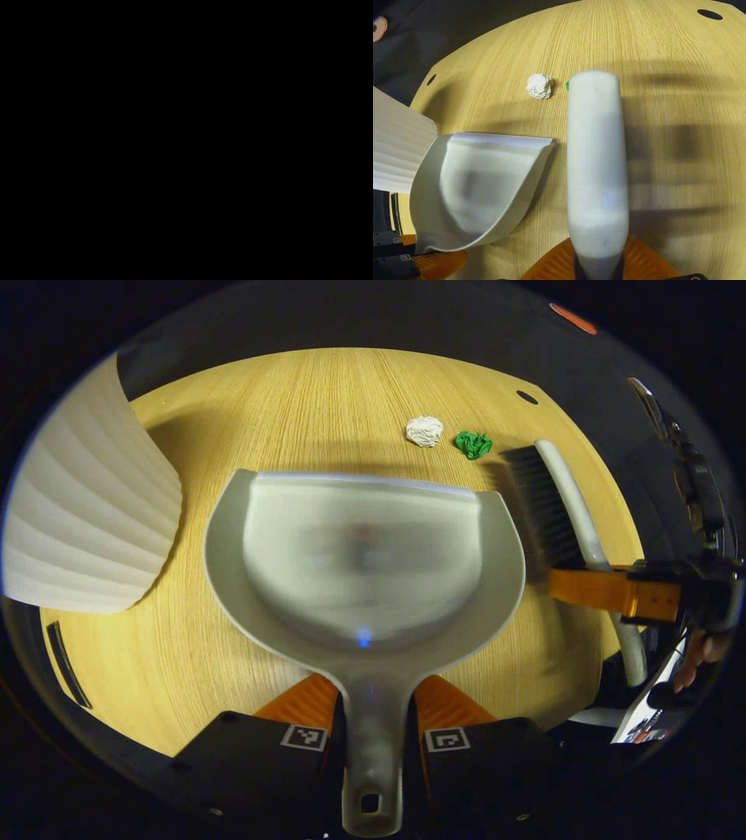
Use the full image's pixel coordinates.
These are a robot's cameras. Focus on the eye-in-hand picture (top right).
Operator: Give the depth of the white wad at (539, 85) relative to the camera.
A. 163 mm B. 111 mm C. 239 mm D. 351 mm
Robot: C
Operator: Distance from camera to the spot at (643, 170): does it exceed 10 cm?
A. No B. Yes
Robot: B
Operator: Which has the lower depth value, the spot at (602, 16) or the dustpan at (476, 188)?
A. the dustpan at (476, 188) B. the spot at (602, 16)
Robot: A
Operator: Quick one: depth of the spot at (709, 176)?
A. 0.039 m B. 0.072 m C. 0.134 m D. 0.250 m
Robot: C
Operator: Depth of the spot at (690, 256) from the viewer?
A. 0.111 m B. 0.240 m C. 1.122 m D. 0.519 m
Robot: A
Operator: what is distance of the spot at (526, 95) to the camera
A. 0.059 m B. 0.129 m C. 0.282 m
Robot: C
